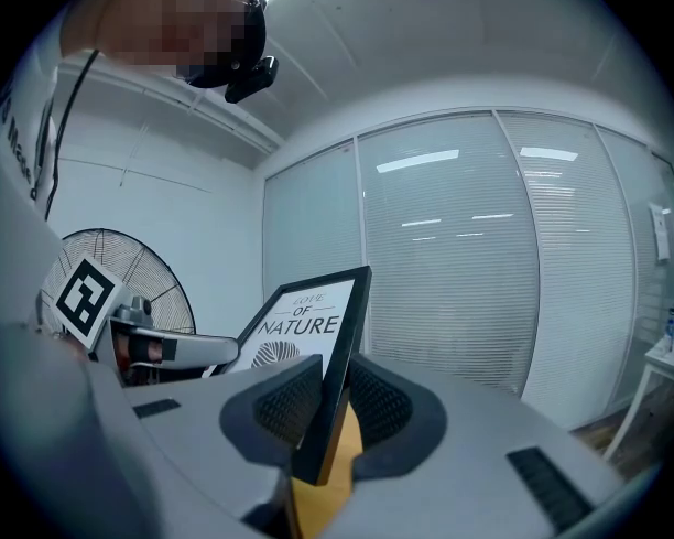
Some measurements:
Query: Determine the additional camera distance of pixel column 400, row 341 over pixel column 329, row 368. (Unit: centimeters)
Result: 89.8 centimeters
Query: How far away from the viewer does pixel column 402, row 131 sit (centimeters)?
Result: 101.1 centimeters
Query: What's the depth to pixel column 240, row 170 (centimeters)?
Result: 163.6 centimeters
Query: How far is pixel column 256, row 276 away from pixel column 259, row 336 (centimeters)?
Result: 170.6 centimeters
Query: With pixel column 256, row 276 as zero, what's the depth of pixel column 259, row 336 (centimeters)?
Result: -151.5 centimeters
